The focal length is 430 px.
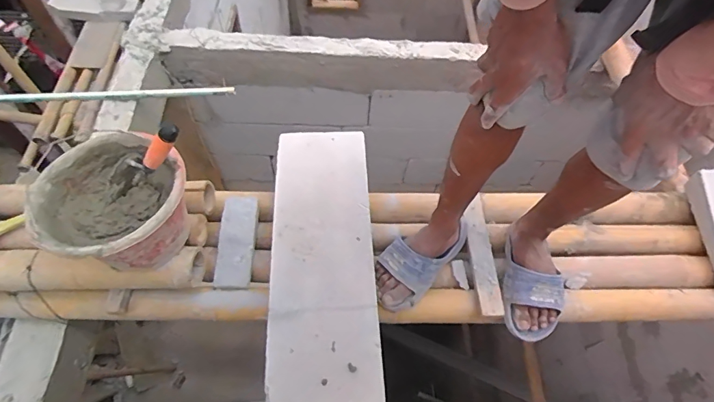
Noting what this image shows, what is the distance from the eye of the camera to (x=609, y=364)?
2.13 meters

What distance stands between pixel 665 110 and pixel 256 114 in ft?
4.26

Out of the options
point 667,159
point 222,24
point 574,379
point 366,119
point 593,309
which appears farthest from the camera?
point 574,379

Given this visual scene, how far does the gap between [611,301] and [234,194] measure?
82.6 centimetres

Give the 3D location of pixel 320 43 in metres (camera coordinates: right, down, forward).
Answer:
(-0.117, -0.502, 1.367)

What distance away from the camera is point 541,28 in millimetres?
448

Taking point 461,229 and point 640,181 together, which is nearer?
point 640,181

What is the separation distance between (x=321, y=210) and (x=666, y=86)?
0.61 metres

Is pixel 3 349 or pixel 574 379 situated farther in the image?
pixel 574 379

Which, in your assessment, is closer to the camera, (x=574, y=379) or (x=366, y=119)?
(x=366, y=119)

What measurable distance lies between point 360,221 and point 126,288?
474 mm

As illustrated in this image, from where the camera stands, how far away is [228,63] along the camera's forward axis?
138.8cm

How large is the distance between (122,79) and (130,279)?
0.69m

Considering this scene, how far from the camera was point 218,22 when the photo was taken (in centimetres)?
188.0

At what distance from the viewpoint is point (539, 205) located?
82.3 cm

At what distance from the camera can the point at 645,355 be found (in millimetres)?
1750

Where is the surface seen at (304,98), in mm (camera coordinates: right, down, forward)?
(-184, -360, 1509)

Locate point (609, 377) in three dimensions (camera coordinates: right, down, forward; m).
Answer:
(1.239, 0.867, 2.103)

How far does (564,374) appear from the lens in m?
2.24

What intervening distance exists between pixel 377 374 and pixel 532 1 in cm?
59.5

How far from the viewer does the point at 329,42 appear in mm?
1360

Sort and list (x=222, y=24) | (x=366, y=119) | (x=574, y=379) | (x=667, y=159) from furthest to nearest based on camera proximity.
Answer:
(x=574, y=379) > (x=222, y=24) > (x=366, y=119) > (x=667, y=159)

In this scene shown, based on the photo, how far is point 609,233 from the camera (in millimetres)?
959
